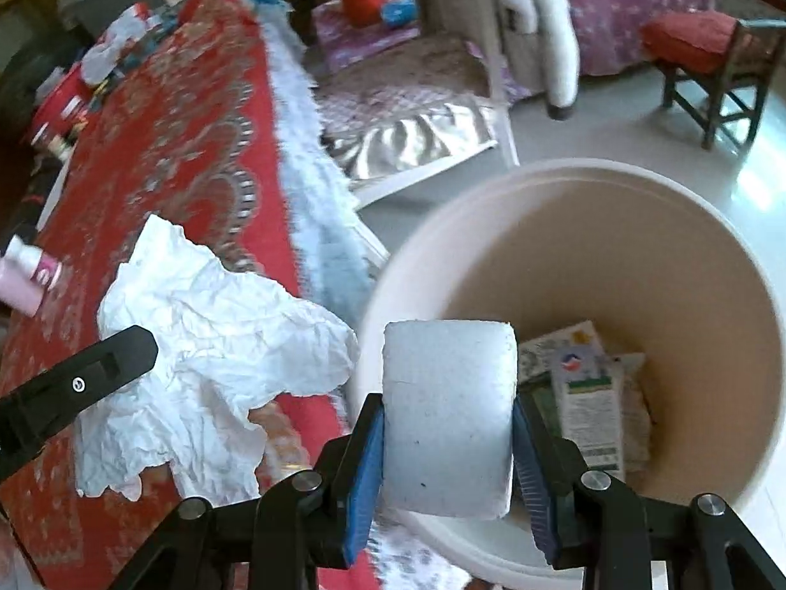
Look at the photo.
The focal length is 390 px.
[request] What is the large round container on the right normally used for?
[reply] Holding rubbish or other items
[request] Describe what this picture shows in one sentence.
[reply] A black gripper holds a white block over a large round beige bin with some packaging inside, next to a red patterned cloth with a crumpled white piece of material on it.
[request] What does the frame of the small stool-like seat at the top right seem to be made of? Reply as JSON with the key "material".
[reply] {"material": "wood"}
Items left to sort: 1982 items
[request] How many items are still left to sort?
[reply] There are 1982 items left to sort.
